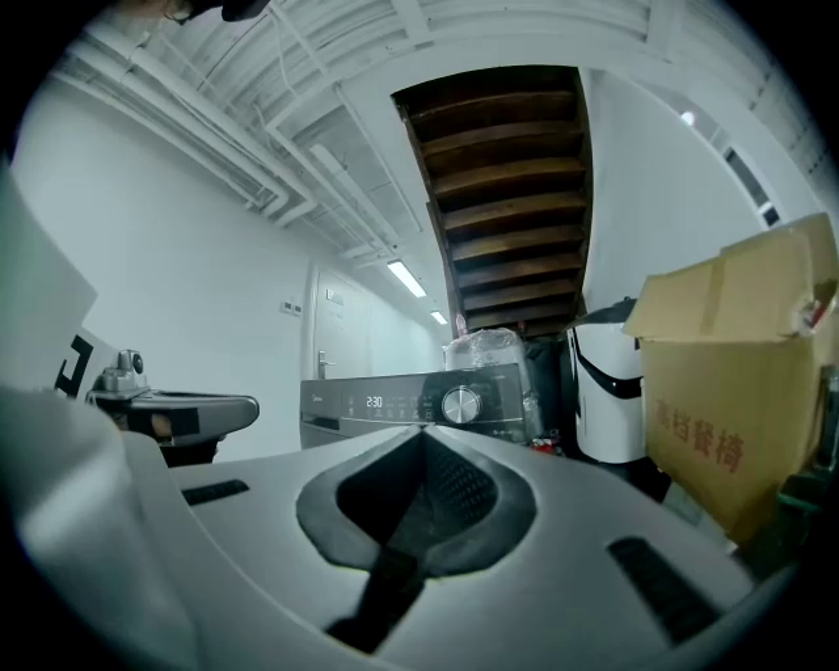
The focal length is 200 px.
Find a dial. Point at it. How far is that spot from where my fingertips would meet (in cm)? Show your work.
Where the fingertips would meet: at (408, 425), depth ≈ 10.7 cm
Dial: at (462, 404), depth ≈ 31.0 cm
Ahead = object depth − fingertip depth = 31.0 − 10.7 = 20.3 cm
Right of the fingertips ≈ 7.5 cm
Down from the fingertips ≈ 6.6 cm
Distance = √(ahead² + right² + down²) = √(20.3² + 7.5² + 6.6²) = 22.6 cm
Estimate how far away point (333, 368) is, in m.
1.930
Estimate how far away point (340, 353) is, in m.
2.071
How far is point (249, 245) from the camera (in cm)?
118.6
